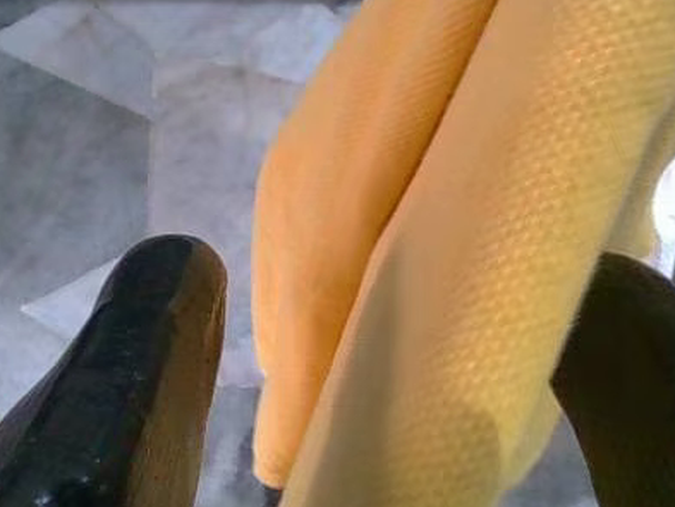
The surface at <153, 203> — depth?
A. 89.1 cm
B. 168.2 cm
A
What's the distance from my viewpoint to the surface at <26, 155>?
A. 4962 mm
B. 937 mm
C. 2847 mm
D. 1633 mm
B
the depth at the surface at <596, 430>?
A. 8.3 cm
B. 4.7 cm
A
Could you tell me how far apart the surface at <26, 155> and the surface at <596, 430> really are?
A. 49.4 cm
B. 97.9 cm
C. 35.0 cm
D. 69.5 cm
B
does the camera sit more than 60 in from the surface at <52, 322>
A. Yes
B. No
B
